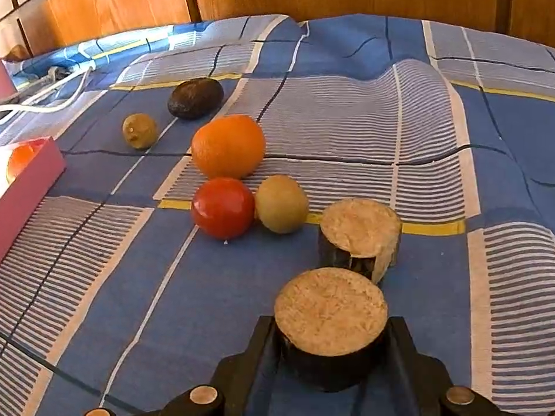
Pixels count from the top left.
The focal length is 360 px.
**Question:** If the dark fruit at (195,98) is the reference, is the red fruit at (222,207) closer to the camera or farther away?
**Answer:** Closer

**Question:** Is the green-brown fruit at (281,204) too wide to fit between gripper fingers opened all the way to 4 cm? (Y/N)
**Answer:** N

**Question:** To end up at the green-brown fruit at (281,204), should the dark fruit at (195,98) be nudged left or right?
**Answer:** Right

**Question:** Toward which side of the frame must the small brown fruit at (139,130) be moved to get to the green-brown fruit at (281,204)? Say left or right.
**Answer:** Right

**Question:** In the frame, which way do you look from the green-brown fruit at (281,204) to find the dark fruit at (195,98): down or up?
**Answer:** Up

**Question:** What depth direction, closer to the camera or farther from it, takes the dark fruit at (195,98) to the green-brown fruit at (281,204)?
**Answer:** Closer

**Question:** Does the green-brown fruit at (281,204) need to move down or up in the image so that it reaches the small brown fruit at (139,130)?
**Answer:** Up

